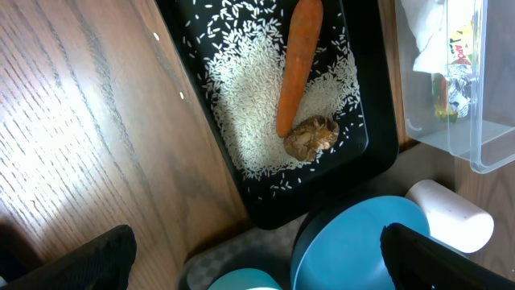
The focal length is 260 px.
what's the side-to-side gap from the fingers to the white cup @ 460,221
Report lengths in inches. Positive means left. -9.7
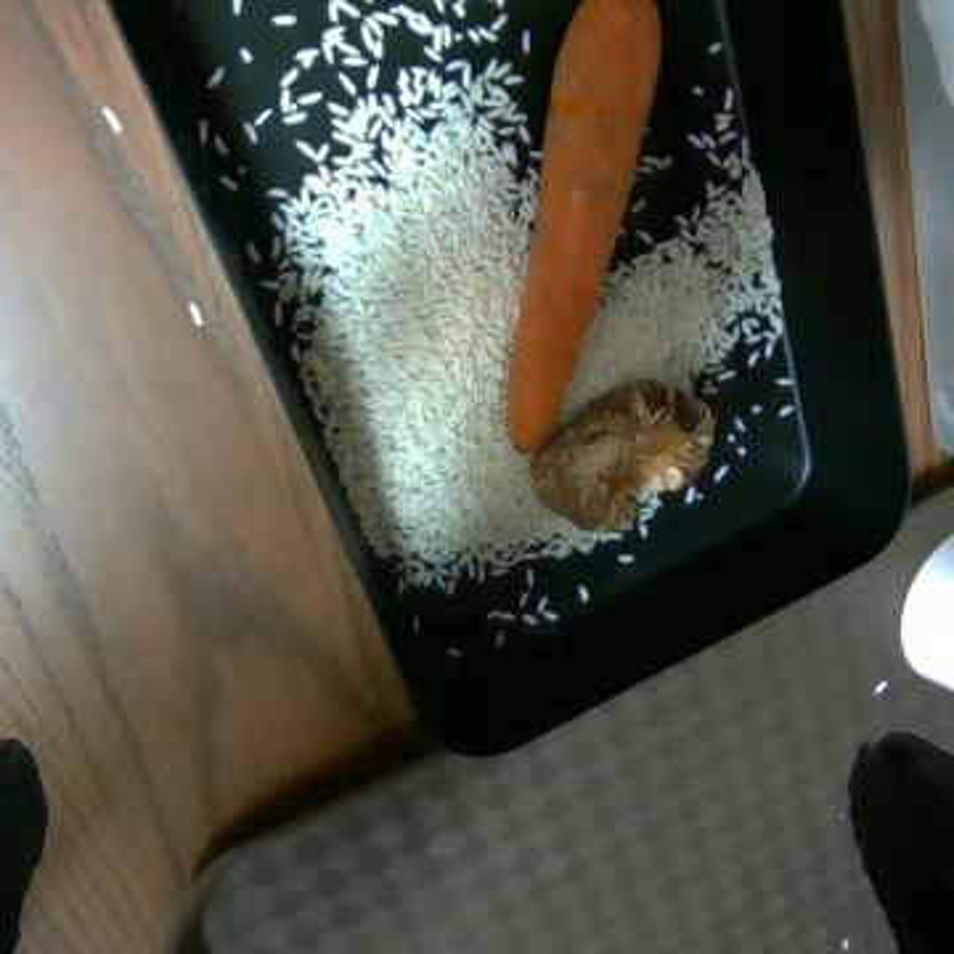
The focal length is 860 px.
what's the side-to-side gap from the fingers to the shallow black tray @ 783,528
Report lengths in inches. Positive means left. -5.0
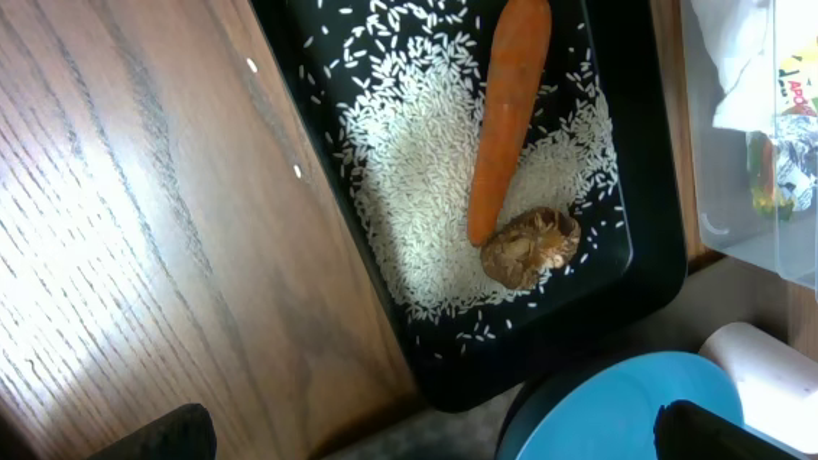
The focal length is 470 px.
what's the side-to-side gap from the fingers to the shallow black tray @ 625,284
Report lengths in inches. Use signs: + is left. -5.2
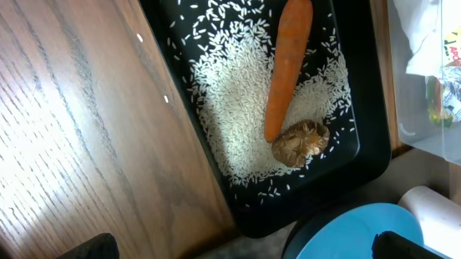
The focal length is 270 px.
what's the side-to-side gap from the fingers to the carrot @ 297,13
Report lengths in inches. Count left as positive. -1.7
